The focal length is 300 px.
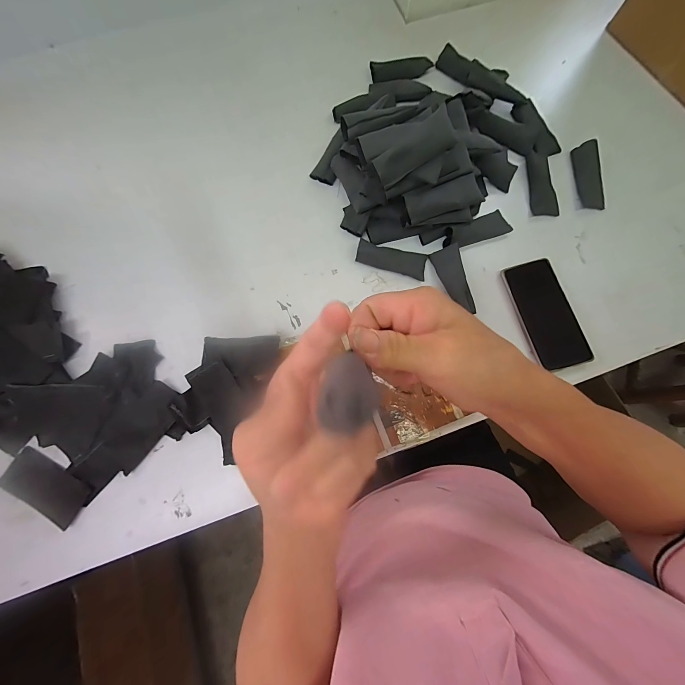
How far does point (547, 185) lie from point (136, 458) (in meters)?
0.728

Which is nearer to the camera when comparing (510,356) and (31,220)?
(510,356)

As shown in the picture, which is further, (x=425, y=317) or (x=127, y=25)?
(x=127, y=25)

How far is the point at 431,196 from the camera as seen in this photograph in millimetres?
402

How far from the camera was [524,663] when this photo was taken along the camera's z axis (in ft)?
0.566

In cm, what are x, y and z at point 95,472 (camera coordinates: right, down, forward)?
(-32.6, 17.2, 40.2)

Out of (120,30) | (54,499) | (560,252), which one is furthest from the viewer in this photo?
(120,30)

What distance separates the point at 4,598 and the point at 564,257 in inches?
34.83

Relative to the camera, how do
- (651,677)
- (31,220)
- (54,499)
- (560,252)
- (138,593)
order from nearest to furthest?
1. (651,677)
2. (54,499)
3. (560,252)
4. (31,220)
5. (138,593)

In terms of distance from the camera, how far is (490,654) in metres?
0.185

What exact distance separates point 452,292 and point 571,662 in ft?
1.225

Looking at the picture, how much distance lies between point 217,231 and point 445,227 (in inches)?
13.86

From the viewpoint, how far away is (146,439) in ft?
1.353

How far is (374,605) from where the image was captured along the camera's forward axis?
22.9cm

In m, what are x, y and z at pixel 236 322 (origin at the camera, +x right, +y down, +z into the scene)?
(-0.155, -0.029, 0.445)

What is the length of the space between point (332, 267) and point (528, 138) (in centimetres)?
38.7

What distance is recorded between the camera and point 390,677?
0.184m

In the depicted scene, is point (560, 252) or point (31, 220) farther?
point (31, 220)

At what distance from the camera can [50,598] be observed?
25.08 inches

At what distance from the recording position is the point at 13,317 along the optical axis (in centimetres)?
41.7

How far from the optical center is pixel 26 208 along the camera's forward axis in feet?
1.730

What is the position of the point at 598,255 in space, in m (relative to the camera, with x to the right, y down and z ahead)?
(0.393, -0.134, 0.467)

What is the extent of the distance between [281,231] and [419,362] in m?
0.392
